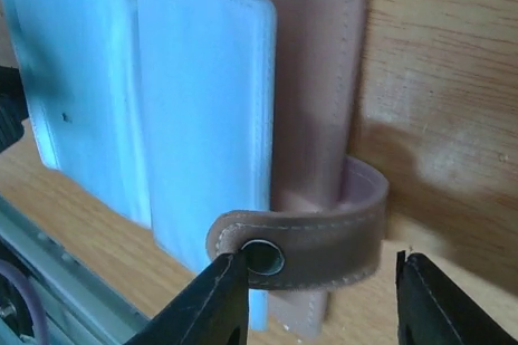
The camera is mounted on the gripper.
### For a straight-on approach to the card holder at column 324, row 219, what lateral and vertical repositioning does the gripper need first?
Right by 0.000 meters / up by 0.015 meters

